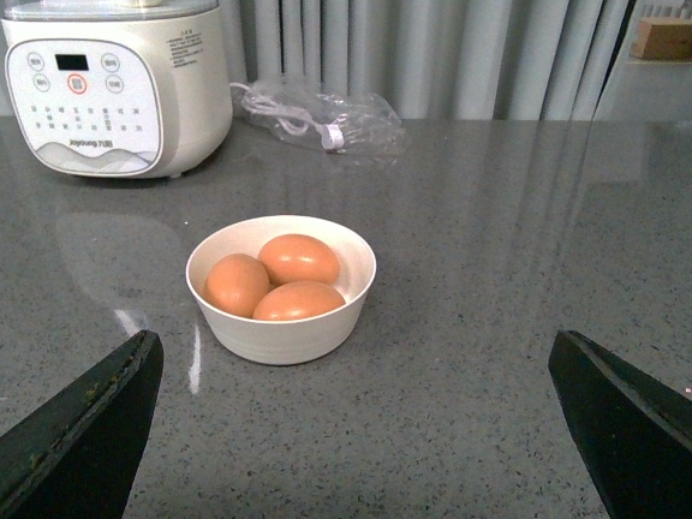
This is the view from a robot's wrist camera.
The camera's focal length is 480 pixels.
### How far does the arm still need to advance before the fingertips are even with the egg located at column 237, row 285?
6.5 inches forward.

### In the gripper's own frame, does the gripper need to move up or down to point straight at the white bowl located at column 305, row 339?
You'd move down.

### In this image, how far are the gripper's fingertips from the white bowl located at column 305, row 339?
6.9 inches.

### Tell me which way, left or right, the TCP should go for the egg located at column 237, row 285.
I'd say left.

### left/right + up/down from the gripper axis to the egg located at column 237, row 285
Shift 2.1 inches left and 4.1 inches down.

